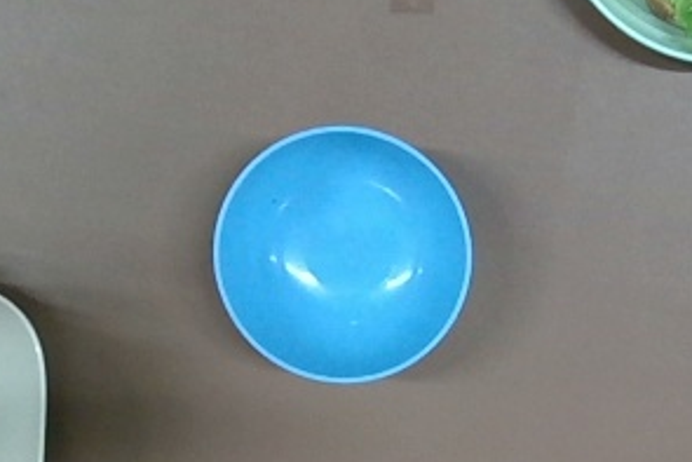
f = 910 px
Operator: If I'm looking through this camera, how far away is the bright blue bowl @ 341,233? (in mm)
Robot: 510 mm
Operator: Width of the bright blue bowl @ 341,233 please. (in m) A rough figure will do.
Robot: 0.13 m
